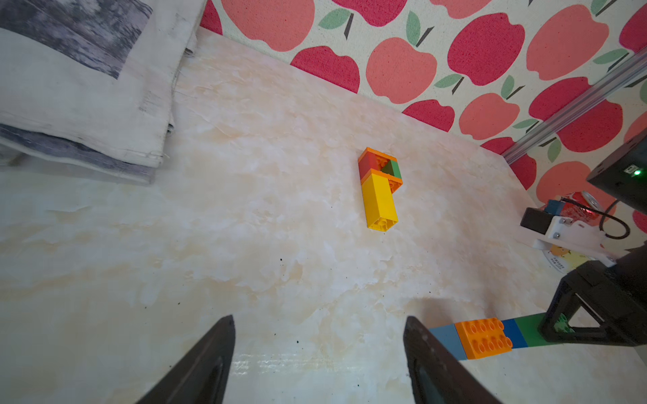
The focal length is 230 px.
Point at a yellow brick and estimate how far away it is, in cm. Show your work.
Position in the image: (376, 190)
Endpoints: (364, 205), (393, 200)
Apparent size = sqrt((393 - 364)^2 + (205 - 200)^2) = 29 px
Physical size: about 4.3 cm
Depth = focal length * physical size / apparent size = 230 * 4.3 / 29 = 34.1 cm
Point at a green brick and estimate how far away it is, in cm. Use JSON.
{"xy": [526, 323], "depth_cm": 29.0}
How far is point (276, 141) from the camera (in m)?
0.36
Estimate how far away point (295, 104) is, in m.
0.43
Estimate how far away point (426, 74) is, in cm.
58.2
